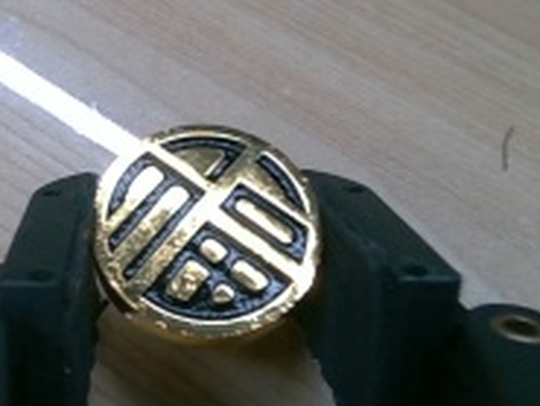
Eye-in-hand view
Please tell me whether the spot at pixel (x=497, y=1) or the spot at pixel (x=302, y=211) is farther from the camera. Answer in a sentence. Looking at the spot at pixel (x=497, y=1) and the spot at pixel (x=302, y=211), the one further back is the spot at pixel (x=497, y=1).
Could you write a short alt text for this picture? A round gold-and-black object with a raised geometric design sits between two dark gripper jaws above a wood-grain surface.
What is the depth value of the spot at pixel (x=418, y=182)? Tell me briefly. The depth of the spot at pixel (x=418, y=182) is 13.2 cm.
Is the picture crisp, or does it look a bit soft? A bit soft and grainy
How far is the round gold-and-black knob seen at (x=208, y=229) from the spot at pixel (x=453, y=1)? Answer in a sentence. A straight line from the round gold-and-black knob seen at (x=208, y=229) to the spot at pixel (x=453, y=1) would be 10.2 cm long.
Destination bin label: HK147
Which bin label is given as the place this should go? HK147
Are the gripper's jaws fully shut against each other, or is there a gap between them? There is a gap between the jaws, with an object sitting in it.
